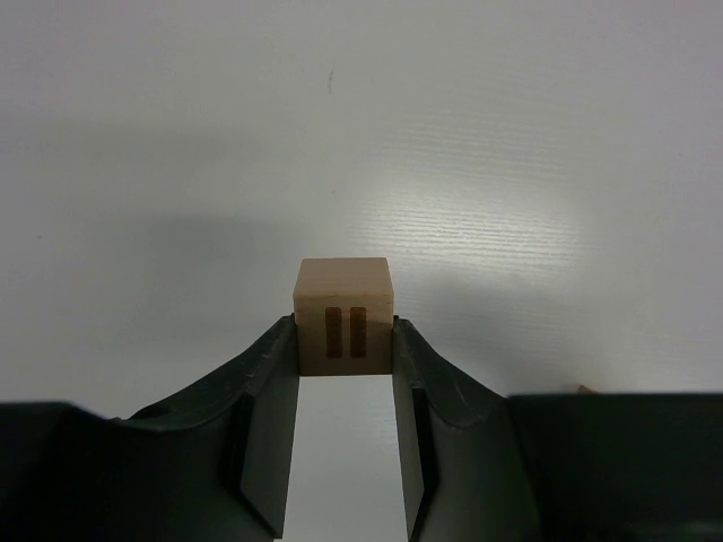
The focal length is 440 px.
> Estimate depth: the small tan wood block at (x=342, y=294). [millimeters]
About 133 millimeters
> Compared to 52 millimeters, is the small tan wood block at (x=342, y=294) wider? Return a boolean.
False
